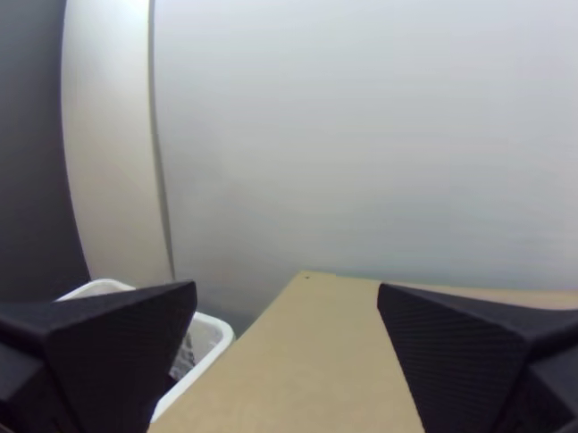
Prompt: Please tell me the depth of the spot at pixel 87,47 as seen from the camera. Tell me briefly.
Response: The camera is separated from the spot at pixel 87,47 by 73.5 centimeters.

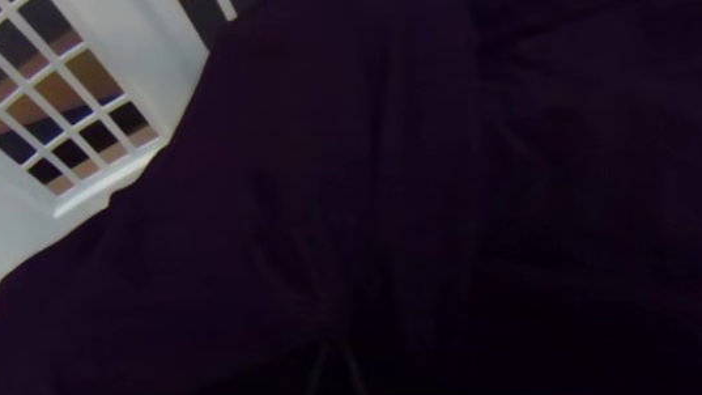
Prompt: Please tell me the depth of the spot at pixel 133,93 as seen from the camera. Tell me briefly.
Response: The camera is separated from the spot at pixel 133,93 by 21.1 centimeters.

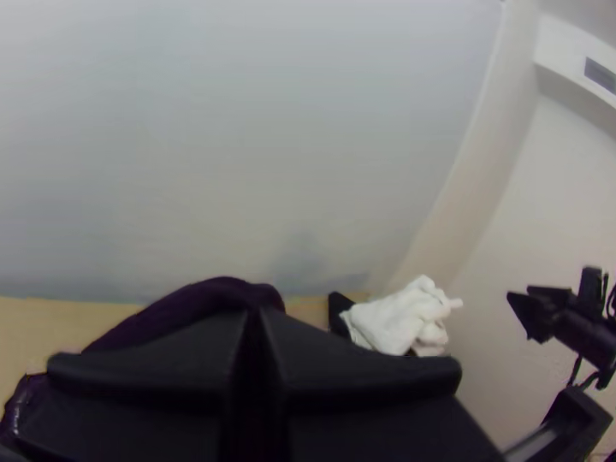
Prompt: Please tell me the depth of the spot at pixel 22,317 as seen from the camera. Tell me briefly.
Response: The camera is separated from the spot at pixel 22,317 by 29.5 centimeters.

